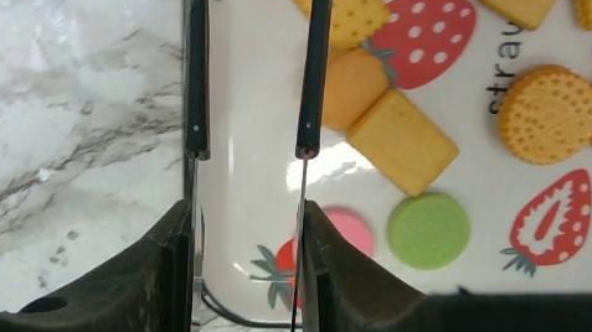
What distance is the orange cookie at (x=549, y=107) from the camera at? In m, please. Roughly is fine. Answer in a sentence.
From the viewpoint of this photo, the orange cookie at (x=549, y=107) is 0.24 meters away.
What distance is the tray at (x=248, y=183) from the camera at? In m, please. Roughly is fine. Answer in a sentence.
From the viewpoint of this photo, the tray at (x=248, y=183) is 0.26 meters away.
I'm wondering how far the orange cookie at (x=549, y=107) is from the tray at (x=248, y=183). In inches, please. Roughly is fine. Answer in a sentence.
The Euclidean distance from the tray at (x=248, y=183) to the orange cookie at (x=549, y=107) measures 6 inches.
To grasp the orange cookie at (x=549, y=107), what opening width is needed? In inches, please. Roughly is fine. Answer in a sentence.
The true width of the orange cookie at (x=549, y=107) is 2 inches.
